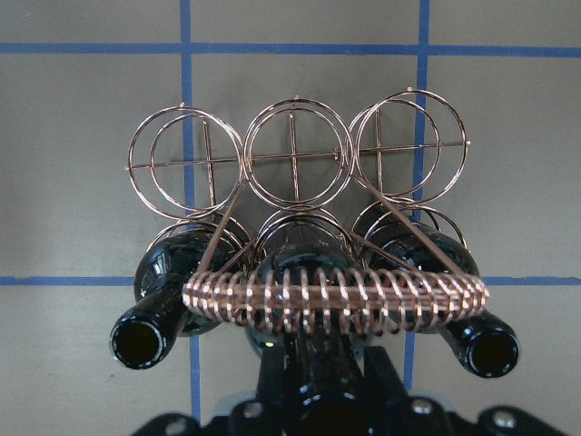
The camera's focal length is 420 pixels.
**How far off is pixel x=219, y=26 from whoever took this picture?**
Looks like 41.4 cm.

**What depth does the camera see pixel x=426, y=117 at?**
About 42.9 cm.

**For this image, is the camera closer to pixel x=348, y=193 or not, when compared with pixel x=401, y=230? True or false?**
False.

**Tell me the distance from the viewpoint to pixel x=211, y=82.**
Estimated at 42.1 cm.

**what depth is pixel x=492, y=233 at**
Around 44.9 cm.

**Please report the distance between the lens and pixel x=220, y=148.**
The camera is 43.1 cm from pixel x=220, y=148.

**Say how far pixel x=348, y=193 is from pixel x=401, y=230.**
About 12.9 cm apart.

